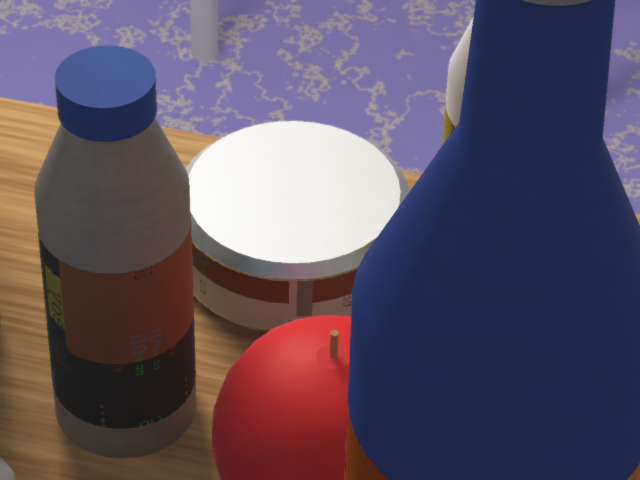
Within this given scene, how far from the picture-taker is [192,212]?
749 mm

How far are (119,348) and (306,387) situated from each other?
0.225ft

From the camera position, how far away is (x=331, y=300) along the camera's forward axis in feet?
2.429

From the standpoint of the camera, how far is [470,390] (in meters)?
0.474

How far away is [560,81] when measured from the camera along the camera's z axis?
1.440 feet

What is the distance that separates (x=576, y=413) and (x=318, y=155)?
1.016 feet

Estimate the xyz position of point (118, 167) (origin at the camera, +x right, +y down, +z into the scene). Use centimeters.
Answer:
(-6.0, -2.2, 63.4)

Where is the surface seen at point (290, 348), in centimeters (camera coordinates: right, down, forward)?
(-0.9, 3.4, 65.4)

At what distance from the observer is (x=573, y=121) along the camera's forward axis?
1.467 ft

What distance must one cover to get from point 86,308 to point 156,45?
153.8cm

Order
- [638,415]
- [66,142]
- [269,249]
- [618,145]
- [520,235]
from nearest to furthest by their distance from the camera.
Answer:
[520,235] < [638,415] < [66,142] < [269,249] < [618,145]

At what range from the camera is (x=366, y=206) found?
75.3 cm

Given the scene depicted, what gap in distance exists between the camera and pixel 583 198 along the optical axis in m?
0.461

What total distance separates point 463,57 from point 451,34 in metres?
1.527

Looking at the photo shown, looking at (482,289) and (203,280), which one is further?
(203,280)

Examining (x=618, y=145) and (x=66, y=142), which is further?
(x=618, y=145)

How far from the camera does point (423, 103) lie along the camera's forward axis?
6.959 feet
